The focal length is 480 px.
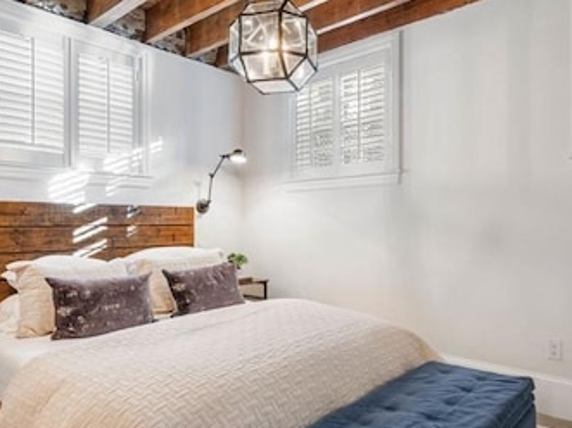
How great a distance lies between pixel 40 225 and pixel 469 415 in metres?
2.99

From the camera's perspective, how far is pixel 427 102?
141 inches

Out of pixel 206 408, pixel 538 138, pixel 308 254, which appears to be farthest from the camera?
pixel 308 254

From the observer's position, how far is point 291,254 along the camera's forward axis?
178 inches

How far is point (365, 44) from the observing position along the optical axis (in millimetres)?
3937

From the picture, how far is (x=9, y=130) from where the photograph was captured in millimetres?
3331

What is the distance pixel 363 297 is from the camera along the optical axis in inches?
155

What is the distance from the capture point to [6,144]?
331 cm

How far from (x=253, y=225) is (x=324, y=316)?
234 centimetres

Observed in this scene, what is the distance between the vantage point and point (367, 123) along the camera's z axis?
3943 millimetres

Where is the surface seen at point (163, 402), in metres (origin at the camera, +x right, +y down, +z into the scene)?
(-0.40, 0.63, 1.61)

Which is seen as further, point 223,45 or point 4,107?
point 223,45

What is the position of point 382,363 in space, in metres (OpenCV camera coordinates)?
(0.48, 0.73, 2.30)

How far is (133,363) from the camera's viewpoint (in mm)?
1914

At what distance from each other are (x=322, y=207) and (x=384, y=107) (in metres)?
1.03

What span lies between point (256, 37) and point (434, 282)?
231 centimetres

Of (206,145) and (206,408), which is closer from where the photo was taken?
(206,408)

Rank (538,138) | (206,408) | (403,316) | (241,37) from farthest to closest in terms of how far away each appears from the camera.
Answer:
(403,316), (538,138), (241,37), (206,408)

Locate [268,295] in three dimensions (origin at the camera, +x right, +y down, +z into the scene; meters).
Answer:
(-0.15, 0.81, 4.70)

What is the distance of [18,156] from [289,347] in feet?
7.91

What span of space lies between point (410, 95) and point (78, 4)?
8.66 ft

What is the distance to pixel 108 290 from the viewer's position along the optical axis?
2706 mm

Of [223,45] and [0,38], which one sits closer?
[0,38]
